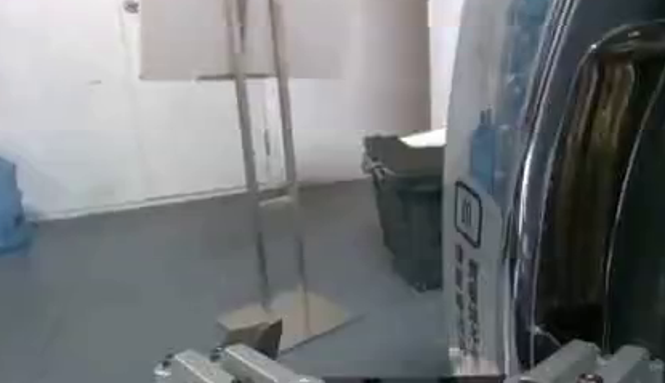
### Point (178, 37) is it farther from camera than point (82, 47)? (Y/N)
N

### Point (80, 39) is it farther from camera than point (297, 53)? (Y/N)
Y

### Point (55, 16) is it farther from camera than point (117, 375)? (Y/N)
Y

